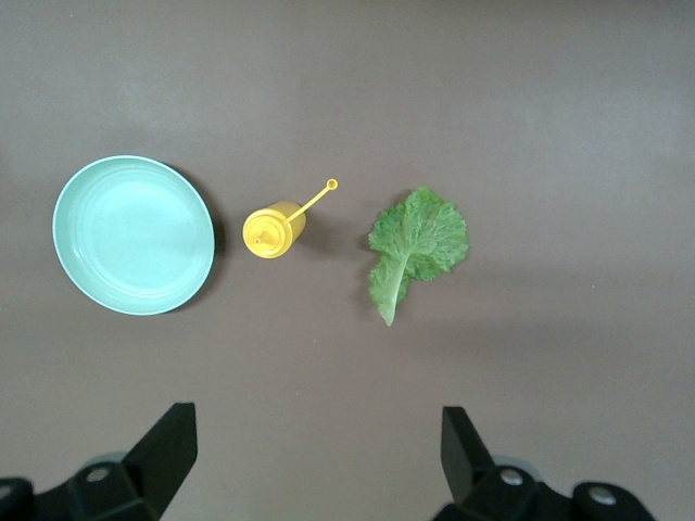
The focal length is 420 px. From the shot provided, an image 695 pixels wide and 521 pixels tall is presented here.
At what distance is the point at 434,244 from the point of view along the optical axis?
0.527m

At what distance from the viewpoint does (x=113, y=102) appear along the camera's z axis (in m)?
0.507

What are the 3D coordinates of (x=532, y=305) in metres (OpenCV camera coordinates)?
(0.245, 0.058, 0.563)

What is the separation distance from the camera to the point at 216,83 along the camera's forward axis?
19.79 inches

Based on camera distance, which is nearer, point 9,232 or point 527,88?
point 527,88

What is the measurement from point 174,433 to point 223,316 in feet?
1.470

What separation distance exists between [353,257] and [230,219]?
165mm

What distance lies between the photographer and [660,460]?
613 millimetres

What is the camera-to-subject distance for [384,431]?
1.971 feet

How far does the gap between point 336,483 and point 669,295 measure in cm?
53.5

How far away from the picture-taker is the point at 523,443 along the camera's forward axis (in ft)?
1.988

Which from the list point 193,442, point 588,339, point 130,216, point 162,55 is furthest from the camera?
point 588,339

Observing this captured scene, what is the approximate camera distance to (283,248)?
397 millimetres

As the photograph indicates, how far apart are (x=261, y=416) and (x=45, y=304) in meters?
0.328

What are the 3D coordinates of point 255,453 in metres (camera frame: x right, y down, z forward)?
(-0.137, 0.277, 0.606)

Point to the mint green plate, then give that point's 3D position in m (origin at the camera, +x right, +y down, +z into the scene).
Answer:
(133, 236), at (-0.278, -0.034, 0.535)

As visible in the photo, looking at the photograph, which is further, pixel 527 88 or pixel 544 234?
pixel 544 234

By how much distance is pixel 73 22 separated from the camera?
19.22 inches
